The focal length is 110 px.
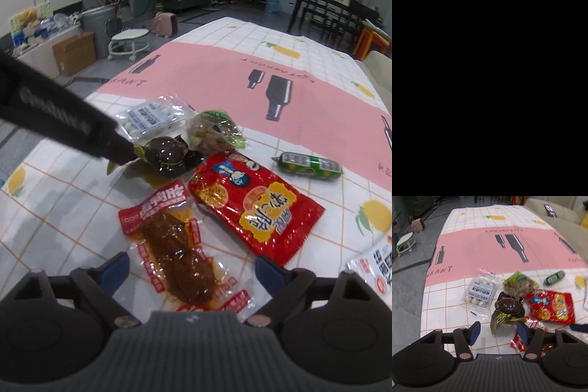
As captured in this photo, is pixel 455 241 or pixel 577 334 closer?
pixel 577 334

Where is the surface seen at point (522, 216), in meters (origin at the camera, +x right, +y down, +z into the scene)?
(0.184, -0.476, 0.550)

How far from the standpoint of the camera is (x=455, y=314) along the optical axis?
230 mm

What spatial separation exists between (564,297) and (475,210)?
0.76 metres

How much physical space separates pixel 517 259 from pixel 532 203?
87.9 centimetres

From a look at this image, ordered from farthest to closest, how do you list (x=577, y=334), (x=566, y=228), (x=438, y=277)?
(x=566, y=228) > (x=438, y=277) > (x=577, y=334)

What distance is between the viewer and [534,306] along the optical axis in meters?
0.21

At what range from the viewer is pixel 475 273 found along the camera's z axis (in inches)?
11.41

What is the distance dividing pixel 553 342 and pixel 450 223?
655 mm

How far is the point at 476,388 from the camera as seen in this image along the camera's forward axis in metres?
0.04

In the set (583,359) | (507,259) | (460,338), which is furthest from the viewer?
(507,259)

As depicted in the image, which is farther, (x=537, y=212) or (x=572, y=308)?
(x=537, y=212)

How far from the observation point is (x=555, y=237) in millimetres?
425

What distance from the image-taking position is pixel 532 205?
721 mm

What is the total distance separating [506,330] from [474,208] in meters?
0.85

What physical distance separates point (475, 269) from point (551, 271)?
0.729 ft

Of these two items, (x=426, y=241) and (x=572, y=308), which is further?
(x=426, y=241)

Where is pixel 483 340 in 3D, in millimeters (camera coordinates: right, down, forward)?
(-13, 88, 201)

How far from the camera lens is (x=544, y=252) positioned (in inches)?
13.62

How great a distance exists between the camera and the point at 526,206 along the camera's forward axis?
0.79 metres

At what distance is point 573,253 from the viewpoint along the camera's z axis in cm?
36.3

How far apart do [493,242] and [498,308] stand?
26.9 centimetres

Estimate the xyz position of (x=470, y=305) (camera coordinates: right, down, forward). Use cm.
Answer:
(-4.3, 2.5, 24.0)
